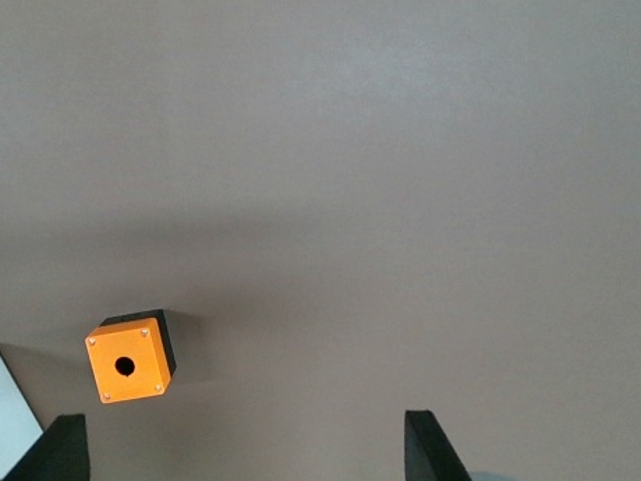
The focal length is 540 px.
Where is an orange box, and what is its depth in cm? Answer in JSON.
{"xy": [128, 347], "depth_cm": 57.5}
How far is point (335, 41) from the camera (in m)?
0.571
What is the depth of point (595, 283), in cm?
60.7
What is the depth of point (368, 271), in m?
0.615
